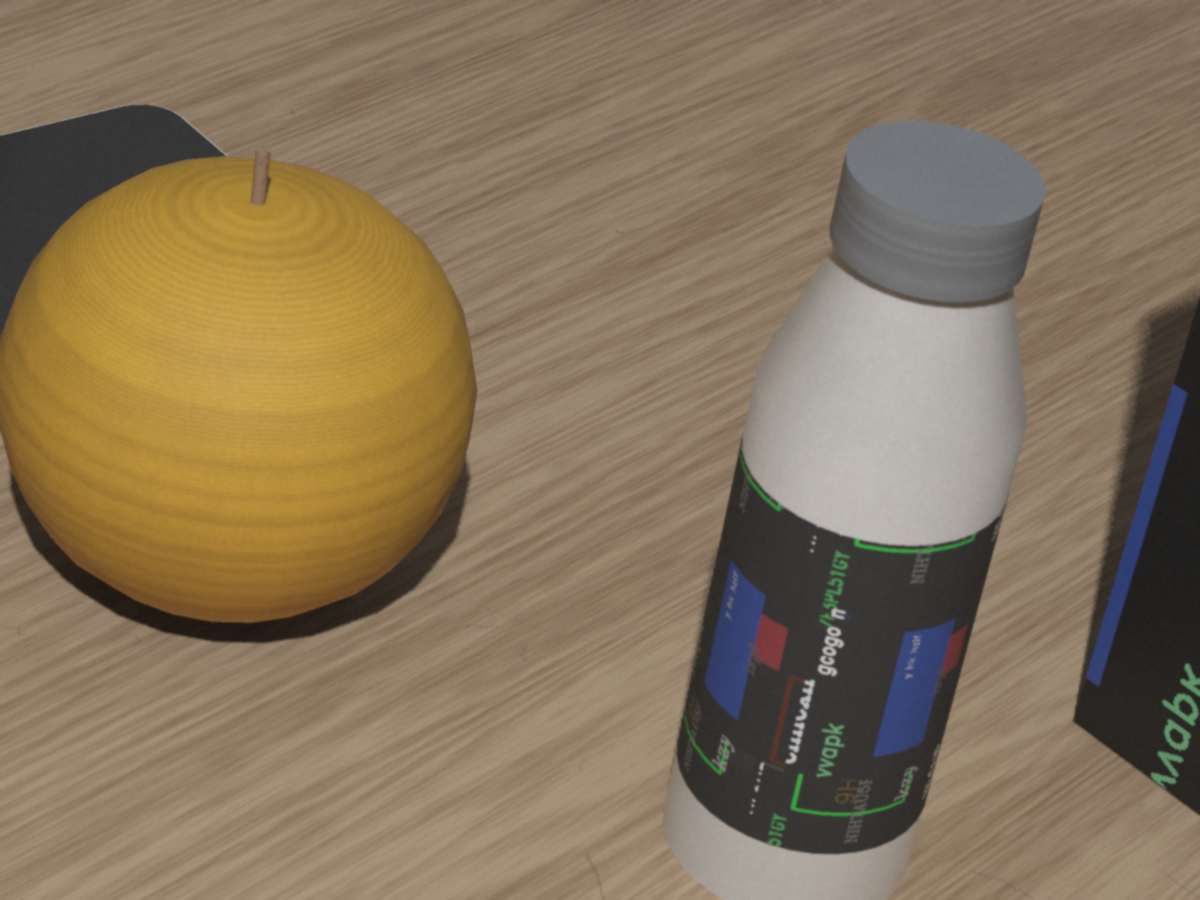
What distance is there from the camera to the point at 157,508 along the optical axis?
21.66 inches

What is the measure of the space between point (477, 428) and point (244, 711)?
0.329ft

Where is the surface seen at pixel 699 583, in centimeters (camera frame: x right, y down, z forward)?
(1.8, 2.5, 62.3)

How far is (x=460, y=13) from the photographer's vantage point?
2.598 ft

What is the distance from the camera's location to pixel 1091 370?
0.704m

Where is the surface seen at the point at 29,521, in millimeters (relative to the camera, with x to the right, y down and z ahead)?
(-104, 13, 608)

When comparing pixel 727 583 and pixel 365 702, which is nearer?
pixel 727 583

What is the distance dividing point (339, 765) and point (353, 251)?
87 mm

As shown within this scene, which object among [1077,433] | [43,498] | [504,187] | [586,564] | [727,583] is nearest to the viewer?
[727,583]

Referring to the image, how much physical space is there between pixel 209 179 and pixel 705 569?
0.407 feet

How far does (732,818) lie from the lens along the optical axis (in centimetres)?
54.4

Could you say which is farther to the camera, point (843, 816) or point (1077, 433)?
point (1077, 433)

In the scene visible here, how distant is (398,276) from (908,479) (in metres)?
0.107

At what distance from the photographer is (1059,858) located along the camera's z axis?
1.884ft

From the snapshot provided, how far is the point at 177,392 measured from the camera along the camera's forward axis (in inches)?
21.42

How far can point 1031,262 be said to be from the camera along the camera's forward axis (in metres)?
0.737

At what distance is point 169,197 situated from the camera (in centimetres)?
56.4
